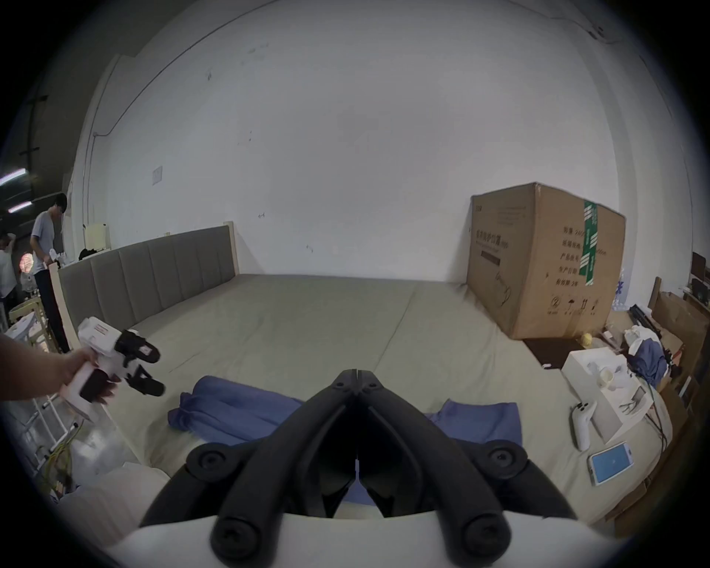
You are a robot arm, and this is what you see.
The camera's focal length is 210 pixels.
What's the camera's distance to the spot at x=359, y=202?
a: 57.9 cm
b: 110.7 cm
b
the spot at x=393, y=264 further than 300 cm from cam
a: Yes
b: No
b
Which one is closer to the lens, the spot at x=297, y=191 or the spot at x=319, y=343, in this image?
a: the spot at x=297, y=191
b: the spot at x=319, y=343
b
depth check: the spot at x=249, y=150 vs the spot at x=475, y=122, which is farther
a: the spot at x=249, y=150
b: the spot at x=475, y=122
a
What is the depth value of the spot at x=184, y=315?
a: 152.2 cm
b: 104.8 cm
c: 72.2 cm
c
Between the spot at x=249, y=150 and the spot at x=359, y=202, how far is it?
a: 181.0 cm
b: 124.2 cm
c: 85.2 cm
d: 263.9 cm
c
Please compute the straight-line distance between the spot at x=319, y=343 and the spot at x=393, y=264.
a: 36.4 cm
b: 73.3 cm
b
